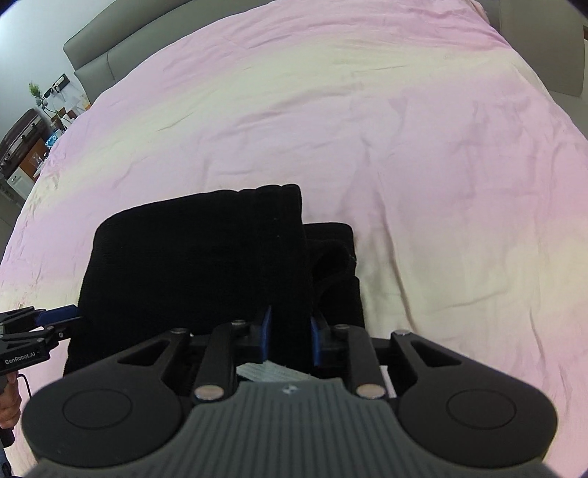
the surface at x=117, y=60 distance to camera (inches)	36.5
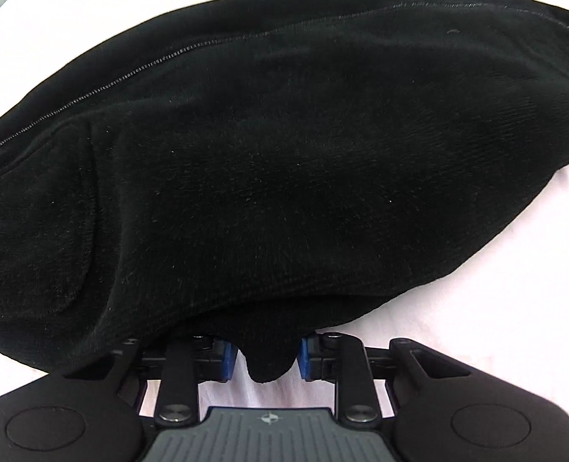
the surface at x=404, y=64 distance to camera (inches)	6.3
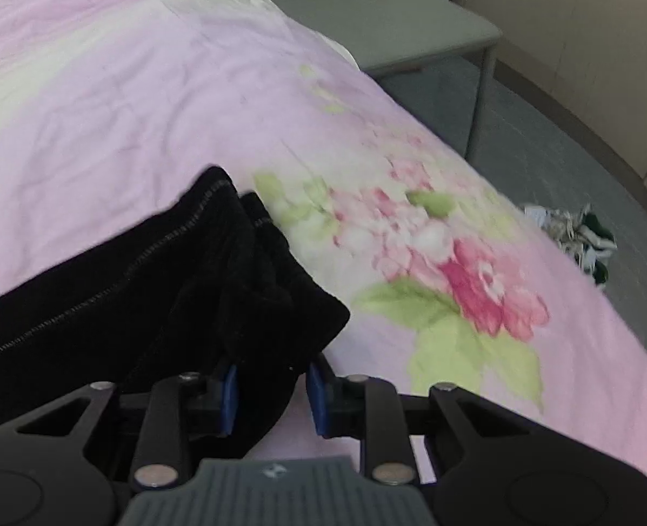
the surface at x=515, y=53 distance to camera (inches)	48.4
